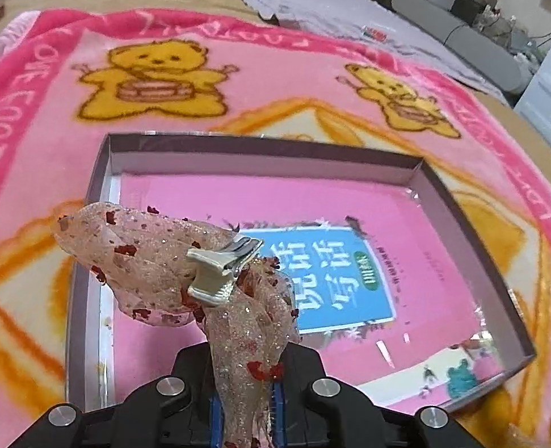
closer to camera (the shallow box seen at 445,221 vs the bow hair clip seen at 185,272): the bow hair clip
point 524,237 z distance from camera: 368 mm
point 328,17 depth: 736 mm
point 295,430 depth: 64 mm
the bow hair clip seen at 185,272–point 524,237 distance: 444 mm
